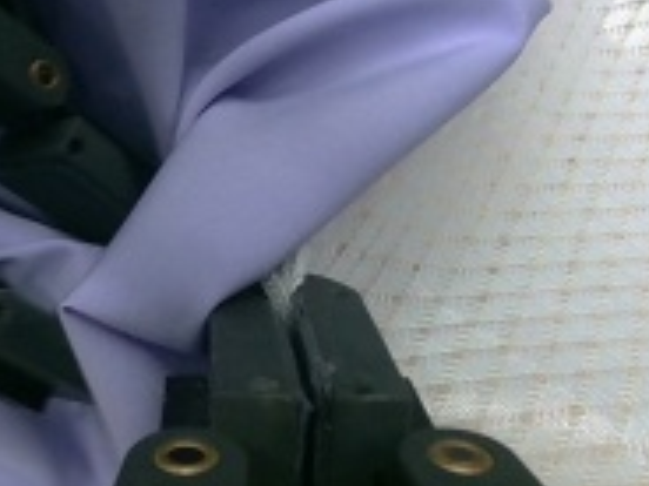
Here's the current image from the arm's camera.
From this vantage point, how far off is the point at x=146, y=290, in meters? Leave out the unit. 0.101
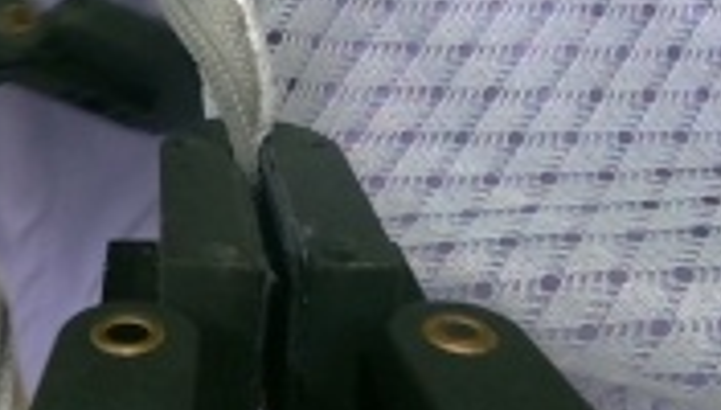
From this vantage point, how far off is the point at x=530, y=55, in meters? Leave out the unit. 0.196
